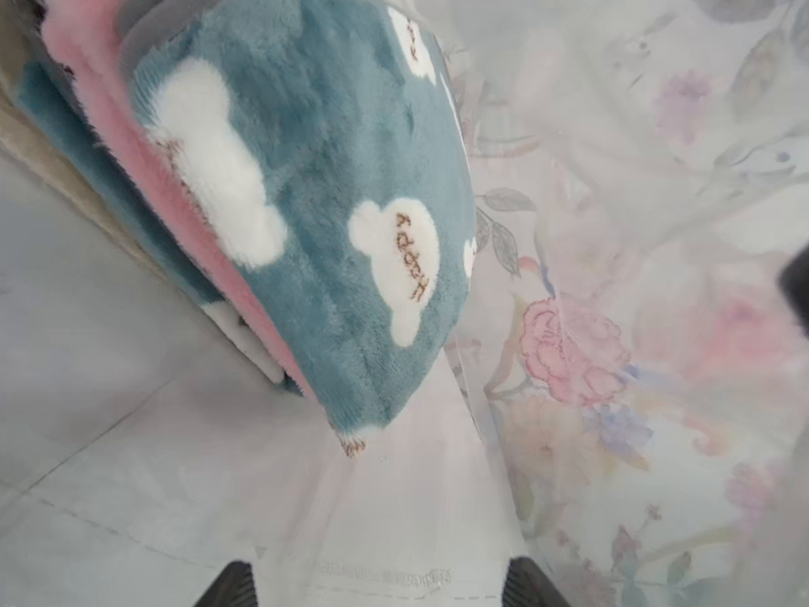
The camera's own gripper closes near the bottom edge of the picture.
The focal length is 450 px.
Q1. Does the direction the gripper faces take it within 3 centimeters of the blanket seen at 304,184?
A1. No.

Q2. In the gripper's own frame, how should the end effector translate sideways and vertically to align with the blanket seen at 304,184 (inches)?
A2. Left: 1.2 inches, up: 2.3 inches.

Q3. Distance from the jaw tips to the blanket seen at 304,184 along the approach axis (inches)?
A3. Roughly 4.3 inches.

